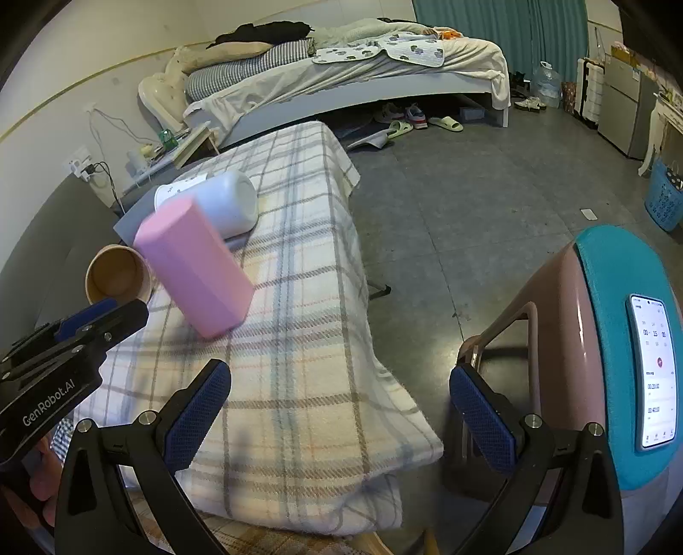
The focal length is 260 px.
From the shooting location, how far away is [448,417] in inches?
21.79

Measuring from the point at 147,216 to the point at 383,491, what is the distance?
0.459 meters

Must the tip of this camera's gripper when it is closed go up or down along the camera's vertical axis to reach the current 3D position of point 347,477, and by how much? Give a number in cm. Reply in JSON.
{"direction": "down", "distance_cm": 7.0}

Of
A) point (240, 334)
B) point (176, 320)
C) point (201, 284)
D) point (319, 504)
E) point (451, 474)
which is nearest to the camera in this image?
point (319, 504)

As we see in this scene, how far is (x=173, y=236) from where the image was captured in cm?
13.7

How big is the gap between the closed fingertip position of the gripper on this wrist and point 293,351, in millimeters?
57

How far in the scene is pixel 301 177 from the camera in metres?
0.307

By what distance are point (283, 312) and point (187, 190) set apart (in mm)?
175

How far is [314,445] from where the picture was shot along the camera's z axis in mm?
133

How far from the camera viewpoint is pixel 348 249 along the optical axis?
9.18 inches

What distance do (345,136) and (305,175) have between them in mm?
1452

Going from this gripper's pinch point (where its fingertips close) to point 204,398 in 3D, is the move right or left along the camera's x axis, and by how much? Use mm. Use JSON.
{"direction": "left", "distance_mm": 53}

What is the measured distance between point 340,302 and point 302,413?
0.266 ft

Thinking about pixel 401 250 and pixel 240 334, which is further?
pixel 401 250

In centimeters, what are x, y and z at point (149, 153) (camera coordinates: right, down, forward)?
(-103.0, -71.3, 99.4)

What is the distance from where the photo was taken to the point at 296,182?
0.302 m

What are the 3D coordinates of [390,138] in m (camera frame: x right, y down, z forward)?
(0.283, -0.872, 1.356)

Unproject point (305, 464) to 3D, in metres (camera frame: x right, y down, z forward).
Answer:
(-0.022, 0.103, 0.127)

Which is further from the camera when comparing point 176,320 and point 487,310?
point 487,310

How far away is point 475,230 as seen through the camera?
0.838 metres

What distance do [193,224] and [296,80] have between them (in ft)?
4.698

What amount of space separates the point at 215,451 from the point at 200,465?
1.9 centimetres

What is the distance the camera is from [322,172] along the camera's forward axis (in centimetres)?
30.0

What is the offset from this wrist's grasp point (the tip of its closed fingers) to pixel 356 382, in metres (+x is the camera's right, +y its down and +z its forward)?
(0.008, 0.022, 0.025)

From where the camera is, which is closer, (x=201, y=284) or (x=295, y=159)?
(x=201, y=284)

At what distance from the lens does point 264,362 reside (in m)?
0.174

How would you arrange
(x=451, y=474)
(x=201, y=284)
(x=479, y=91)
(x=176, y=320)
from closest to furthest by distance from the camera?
(x=201, y=284)
(x=176, y=320)
(x=451, y=474)
(x=479, y=91)
